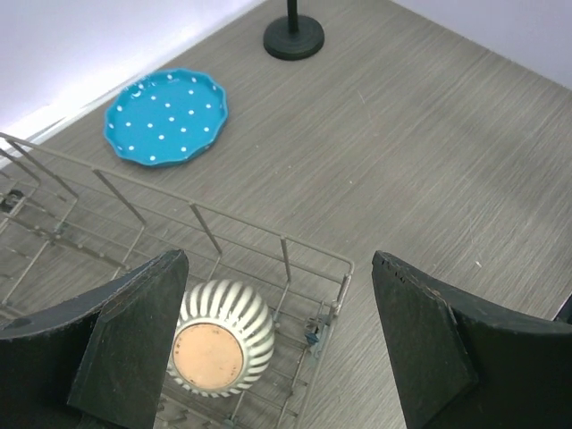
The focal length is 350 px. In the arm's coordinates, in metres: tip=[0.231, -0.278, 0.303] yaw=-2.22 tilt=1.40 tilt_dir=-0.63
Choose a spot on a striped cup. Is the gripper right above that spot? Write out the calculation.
Striped cup: pixel (221, 337)
Going straight down, the gripper lands at: (299, 357)
Gap right in the picture ≈ -0.059 m
Gap up in the picture ≈ -0.003 m
Picture right, in the arm's axes = (cos(yaw), sin(yaw)) = (cos(-2.22), sin(-2.22)) = (-0.605, -0.797)
Picture up, in the arm's axes = (-sin(yaw), cos(yaw)) = (0.797, -0.605)
Move = gap right · picture right + gap up · picture up = -0.059 · (-0.605, -0.797) + (-0.003) · (0.797, -0.605) = (0.033, 0.049) m
Goal = tip + move = (0.231, -0.278) + (0.033, 0.049) = (0.264, -0.229) m
Distance to move = √(0.033² + 0.049²) = 0.059 m
Lined up (within 0.02 m)? 0.059 ≥ 0.02, so no
